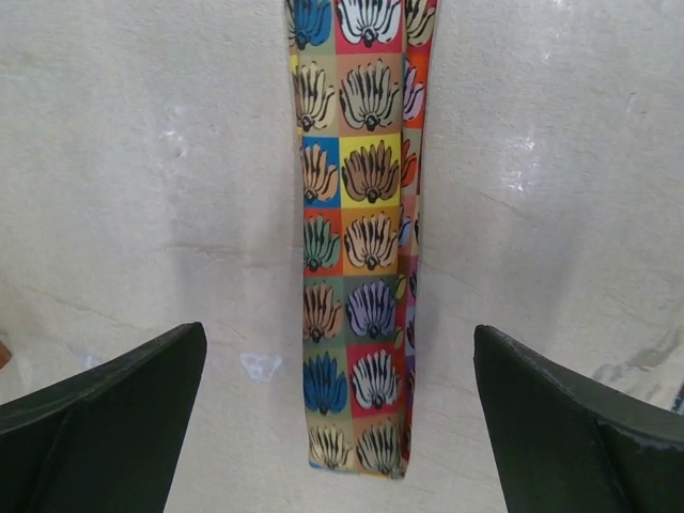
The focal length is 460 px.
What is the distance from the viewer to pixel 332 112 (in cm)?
13.7

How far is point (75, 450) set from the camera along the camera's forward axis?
82 millimetres

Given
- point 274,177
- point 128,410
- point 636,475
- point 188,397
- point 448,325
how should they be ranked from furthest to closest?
1. point 448,325
2. point 274,177
3. point 188,397
4. point 128,410
5. point 636,475

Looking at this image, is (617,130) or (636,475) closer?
(636,475)

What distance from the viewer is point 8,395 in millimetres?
209

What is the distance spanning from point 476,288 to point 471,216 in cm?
2.9

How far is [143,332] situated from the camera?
0.191 m

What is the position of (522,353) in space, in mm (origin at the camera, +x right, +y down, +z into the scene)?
(45, 24, 112)

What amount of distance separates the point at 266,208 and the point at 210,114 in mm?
36

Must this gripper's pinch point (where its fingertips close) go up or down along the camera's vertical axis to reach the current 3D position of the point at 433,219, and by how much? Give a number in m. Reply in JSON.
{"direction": "up", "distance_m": 0.038}

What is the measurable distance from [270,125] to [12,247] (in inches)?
4.36

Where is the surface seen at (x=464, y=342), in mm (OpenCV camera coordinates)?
(50, 35, 185)

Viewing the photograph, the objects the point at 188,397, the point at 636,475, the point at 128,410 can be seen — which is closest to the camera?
the point at 636,475

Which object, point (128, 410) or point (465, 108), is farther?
point (465, 108)

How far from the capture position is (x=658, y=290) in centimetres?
17.1

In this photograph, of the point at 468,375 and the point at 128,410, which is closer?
the point at 128,410

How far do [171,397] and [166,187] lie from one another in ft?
0.247

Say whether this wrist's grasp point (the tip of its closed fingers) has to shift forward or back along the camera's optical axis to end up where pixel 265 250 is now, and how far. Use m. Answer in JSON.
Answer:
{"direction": "forward", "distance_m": 0.024}

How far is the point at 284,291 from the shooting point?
0.179 meters

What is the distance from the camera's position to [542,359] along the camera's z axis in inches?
4.31

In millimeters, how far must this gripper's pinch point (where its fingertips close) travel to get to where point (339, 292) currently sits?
14

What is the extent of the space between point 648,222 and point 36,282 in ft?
0.757

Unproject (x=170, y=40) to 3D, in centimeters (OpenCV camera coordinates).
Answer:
(-5.3, -6.6, 14.3)

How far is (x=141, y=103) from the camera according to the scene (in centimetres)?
15.2

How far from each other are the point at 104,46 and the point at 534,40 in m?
0.133

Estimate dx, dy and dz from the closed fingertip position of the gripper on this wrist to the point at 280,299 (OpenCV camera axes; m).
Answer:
(-0.023, -0.008, 0.032)

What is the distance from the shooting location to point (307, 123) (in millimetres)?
139
